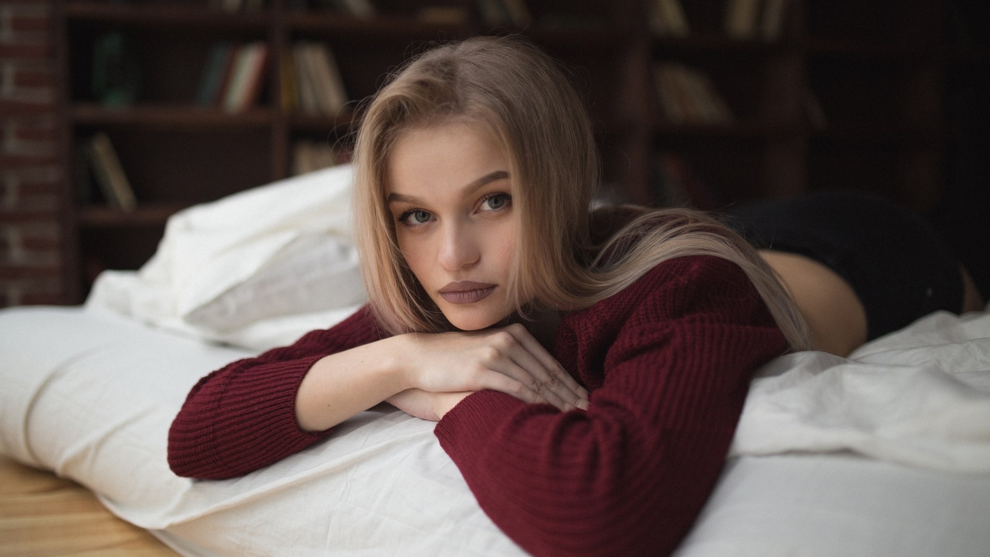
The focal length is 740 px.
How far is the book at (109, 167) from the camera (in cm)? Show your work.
Endpoints: (94, 134), (129, 212)
Real size ≈ 31.4 cm
Apparent size = √((129 − 94)² + (212 − 134)²) = 85 px
Depth = focal length × real size / apparent size = 740 × 31.4 / 85 = 273.4 cm
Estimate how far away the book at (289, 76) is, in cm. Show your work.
Endpoints: (287, 48), (290, 112)
Real size ≈ 23.9 cm
Apparent size = √((290 − 287)² + (112 − 48)²) = 64 px
Depth = focal length × real size / apparent size = 740 × 23.9 / 64 = 276.3 cm
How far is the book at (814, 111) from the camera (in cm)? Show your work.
Endpoints: (803, 87), (822, 131)
Real size ≈ 21.2 cm
Apparent size = √((822 − 803)² + (131 − 87)²) = 48 px
Depth = focal length × real size / apparent size = 740 × 21.2 / 48 = 326.8 cm
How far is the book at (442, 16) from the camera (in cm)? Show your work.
Endpoints: (417, 15), (467, 15)
Real size ≈ 19.2 cm
Apparent size = 467 − 417 = 50 px
Depth = focal length × real size / apparent size = 740 × 19.2 / 50 = 284.2 cm
